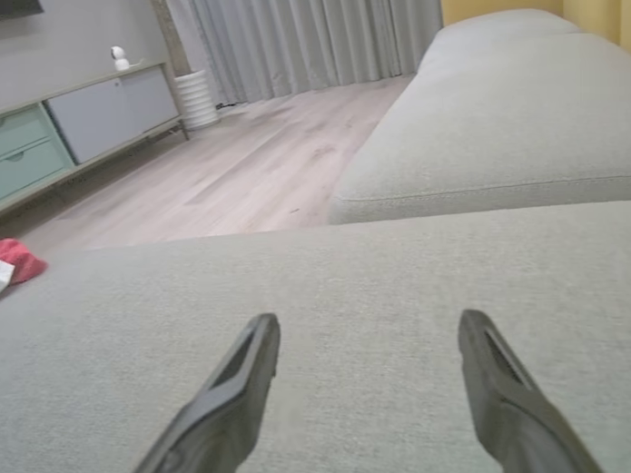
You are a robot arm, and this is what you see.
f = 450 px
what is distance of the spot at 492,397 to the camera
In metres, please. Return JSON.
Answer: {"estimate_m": 0.08}
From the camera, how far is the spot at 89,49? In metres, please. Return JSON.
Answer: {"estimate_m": 2.94}
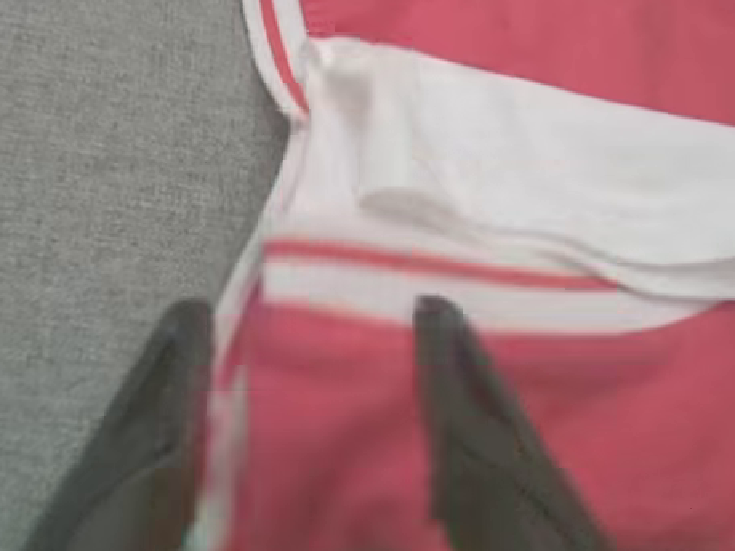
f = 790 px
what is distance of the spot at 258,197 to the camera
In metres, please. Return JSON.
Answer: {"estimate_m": 0.16}
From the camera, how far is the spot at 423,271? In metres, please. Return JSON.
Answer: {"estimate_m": 0.15}
